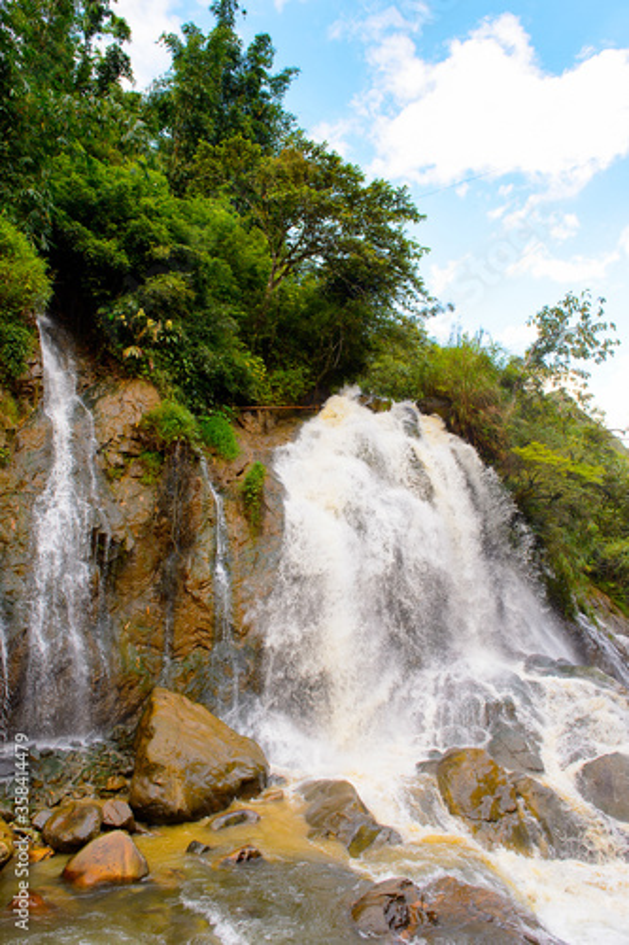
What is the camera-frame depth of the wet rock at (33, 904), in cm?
364.1
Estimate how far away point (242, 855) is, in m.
4.488
